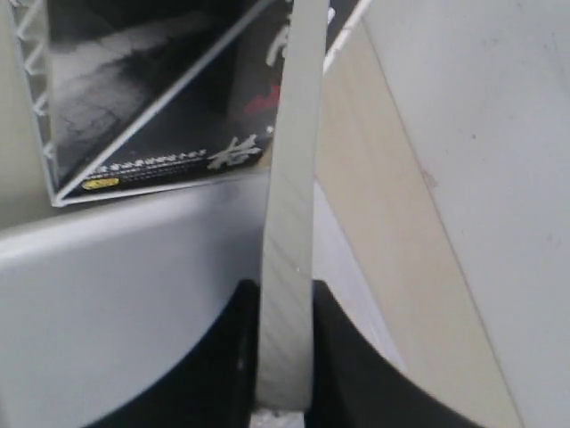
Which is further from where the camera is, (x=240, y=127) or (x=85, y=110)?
(x=240, y=127)

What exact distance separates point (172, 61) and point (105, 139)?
62 millimetres

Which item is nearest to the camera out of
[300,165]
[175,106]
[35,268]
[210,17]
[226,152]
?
[300,165]

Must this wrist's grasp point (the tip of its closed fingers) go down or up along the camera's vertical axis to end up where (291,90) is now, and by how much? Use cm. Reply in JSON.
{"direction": "up", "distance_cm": 5.7}

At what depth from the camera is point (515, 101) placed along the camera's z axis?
0.346 m

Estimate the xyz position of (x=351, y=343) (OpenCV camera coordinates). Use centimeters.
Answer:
(1.3, 2.8, 8.5)

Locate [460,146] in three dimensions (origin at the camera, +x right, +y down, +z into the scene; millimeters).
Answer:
(159, -45, 397)

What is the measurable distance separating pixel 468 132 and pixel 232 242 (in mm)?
229

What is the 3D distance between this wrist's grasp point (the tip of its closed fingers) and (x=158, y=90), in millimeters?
142

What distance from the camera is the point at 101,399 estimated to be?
0.248m

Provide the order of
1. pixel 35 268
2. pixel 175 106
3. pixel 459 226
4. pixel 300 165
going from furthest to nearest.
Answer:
pixel 459 226
pixel 35 268
pixel 175 106
pixel 300 165

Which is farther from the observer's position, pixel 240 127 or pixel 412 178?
pixel 412 178

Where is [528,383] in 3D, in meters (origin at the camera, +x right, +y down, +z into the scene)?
(0.201, 0.153, 0.363)

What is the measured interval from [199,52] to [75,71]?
0.178 feet

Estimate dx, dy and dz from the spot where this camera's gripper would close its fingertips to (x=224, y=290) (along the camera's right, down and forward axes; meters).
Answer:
(-0.040, 0.033, 0.182)

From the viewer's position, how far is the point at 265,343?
86mm

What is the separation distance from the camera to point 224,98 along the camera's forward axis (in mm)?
249

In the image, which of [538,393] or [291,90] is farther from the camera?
[538,393]

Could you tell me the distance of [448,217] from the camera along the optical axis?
417mm

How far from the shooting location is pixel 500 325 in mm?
379

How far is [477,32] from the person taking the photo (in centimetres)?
36.8

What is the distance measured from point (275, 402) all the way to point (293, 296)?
2.0cm

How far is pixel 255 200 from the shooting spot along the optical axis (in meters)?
0.340

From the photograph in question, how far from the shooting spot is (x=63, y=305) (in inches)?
10.18

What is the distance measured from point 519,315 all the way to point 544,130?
15.0cm

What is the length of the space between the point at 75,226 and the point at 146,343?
84 mm

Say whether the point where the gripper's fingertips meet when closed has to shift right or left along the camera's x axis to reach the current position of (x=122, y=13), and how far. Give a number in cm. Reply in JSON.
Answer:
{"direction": "left", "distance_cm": 6.2}
